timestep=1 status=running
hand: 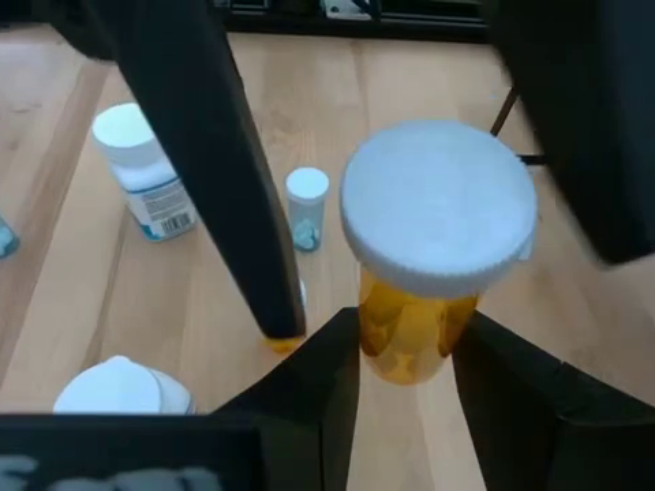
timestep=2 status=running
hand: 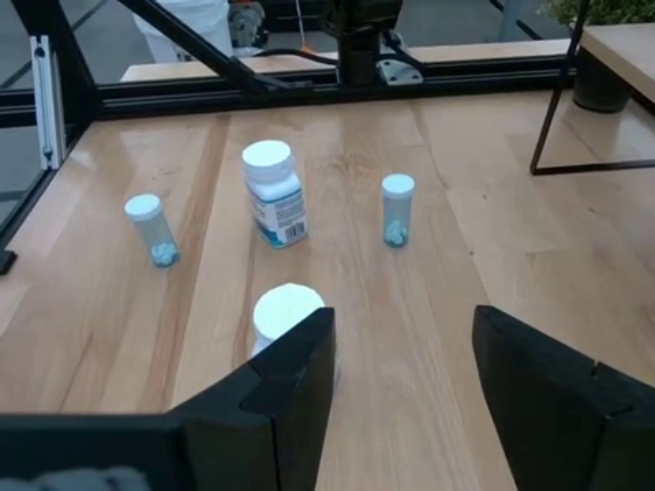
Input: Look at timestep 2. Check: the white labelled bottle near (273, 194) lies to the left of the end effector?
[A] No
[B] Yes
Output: B
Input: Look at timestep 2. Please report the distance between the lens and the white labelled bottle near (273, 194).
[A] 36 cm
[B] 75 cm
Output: A
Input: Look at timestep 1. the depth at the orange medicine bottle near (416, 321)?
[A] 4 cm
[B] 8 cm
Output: B
